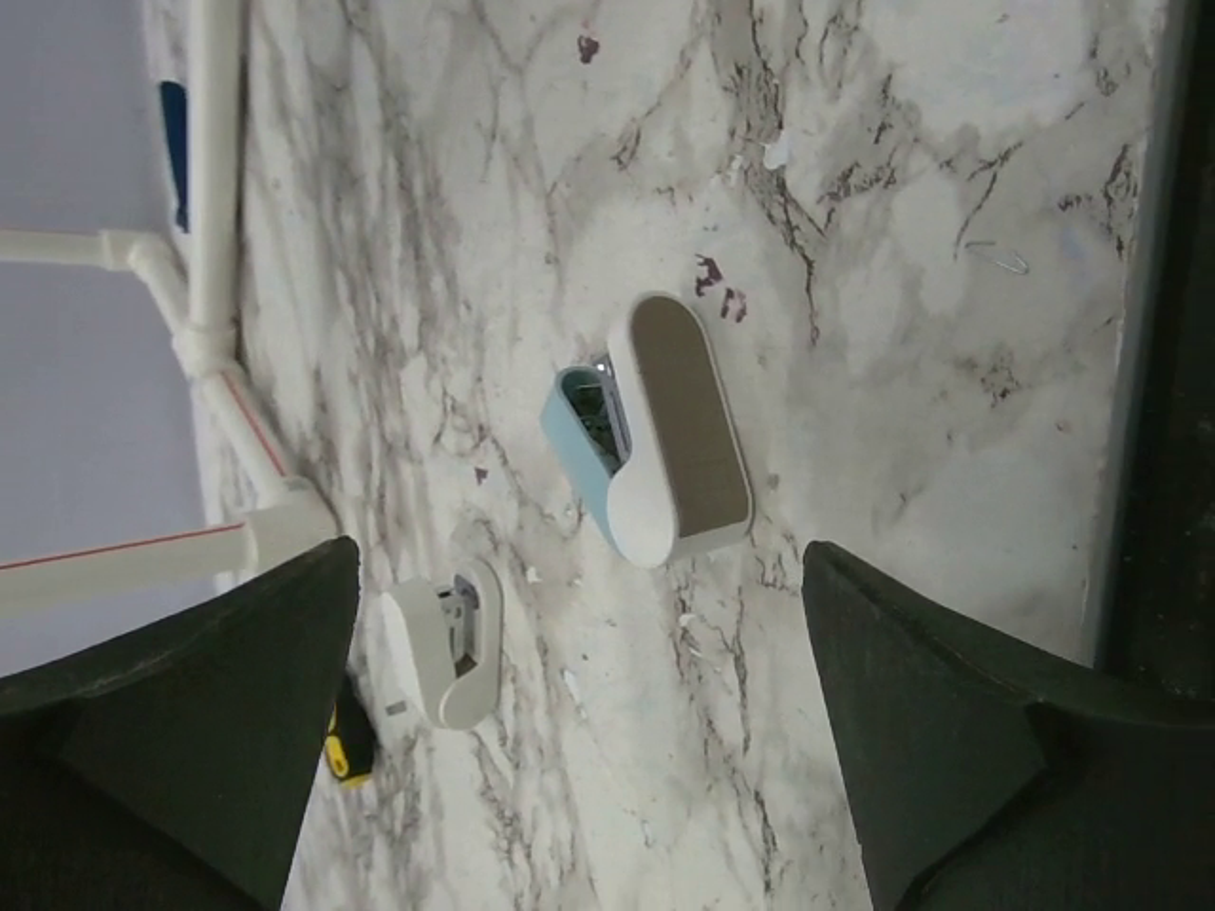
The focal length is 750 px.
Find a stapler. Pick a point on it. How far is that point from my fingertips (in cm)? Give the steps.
Where the fingertips would meet: pixel (579, 559), depth ≈ 14.9 cm
Stapler: pixel (635, 422), depth ≈ 17.8 cm
Forward = object depth - fingertip depth = 17.8 - 14.9 = 2.9 cm
Right of the fingertips ≈ 1.2 cm
Down from the fingertips ≈ -2.9 cm
Total distance = √(forward² + right² + down²) = √(2.9² + 1.2² + (-2.9)²) = 4.3 cm
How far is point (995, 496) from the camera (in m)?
0.14
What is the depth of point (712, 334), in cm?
19.1
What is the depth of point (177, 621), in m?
0.10
